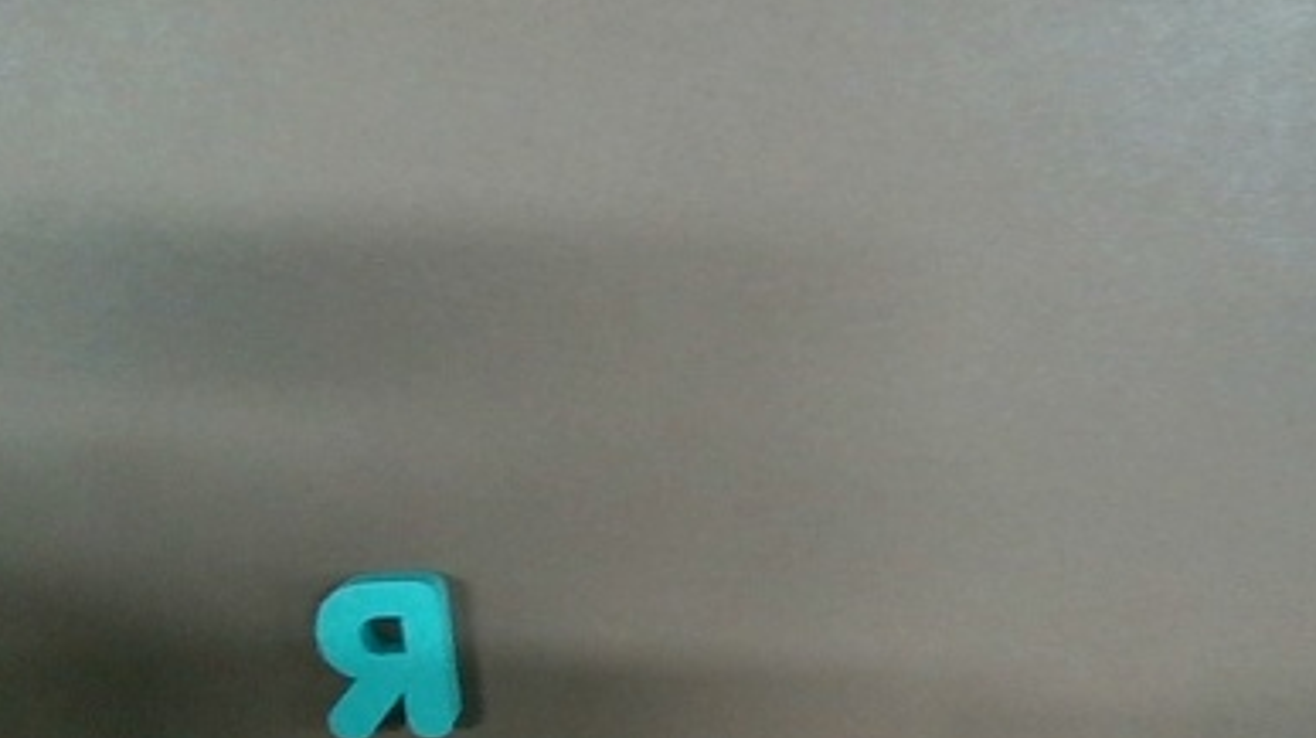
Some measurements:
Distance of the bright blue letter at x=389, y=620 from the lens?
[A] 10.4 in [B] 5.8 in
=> [A]
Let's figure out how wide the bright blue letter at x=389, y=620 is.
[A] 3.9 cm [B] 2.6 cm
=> [B]
